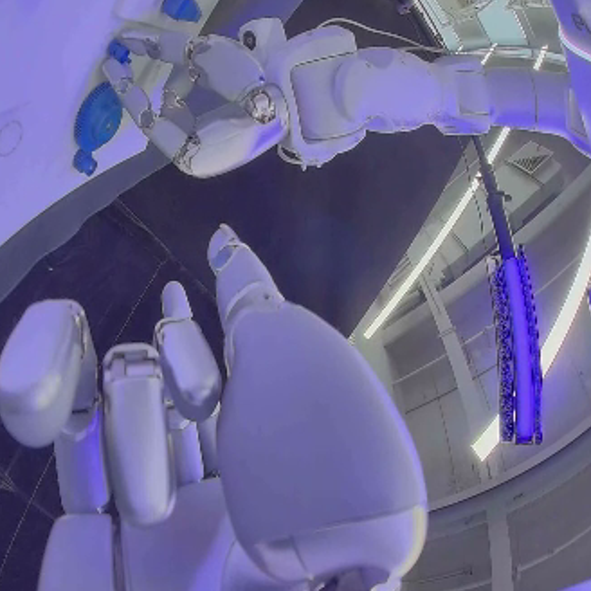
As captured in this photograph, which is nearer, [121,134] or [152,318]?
[121,134]

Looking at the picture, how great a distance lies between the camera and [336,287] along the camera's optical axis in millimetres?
1300

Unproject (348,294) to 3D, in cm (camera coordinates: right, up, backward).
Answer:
(29.3, 0.6, -134.2)

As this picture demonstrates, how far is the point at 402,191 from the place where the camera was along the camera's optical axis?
122.0cm

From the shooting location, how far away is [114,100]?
0.164 meters

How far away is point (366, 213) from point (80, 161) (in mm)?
1198

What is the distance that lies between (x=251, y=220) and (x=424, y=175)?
3.179 feet

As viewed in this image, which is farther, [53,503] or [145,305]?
[145,305]

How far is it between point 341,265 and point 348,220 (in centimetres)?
18.8

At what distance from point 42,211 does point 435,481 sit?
2.860 meters

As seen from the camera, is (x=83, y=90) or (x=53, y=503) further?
(x=53, y=503)

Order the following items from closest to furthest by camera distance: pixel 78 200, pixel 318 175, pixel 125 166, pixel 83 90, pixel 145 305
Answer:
pixel 83 90
pixel 78 200
pixel 125 166
pixel 145 305
pixel 318 175

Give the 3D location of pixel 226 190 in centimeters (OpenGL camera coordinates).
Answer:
(-27.9, 36.1, -96.8)

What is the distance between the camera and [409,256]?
10.385 feet

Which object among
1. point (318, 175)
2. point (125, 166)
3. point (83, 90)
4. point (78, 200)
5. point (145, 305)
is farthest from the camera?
point (318, 175)

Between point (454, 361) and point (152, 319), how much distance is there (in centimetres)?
239.7

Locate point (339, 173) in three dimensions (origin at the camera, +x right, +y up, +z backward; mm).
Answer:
(214, 449, -1093)

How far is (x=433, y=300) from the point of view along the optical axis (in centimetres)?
251.7

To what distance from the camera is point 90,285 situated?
0.624 meters

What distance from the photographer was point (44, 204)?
0.502 feet

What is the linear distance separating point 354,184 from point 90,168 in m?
1.113

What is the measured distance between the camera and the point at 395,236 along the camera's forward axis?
130.2 centimetres

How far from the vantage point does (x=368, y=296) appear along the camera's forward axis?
138.4 cm
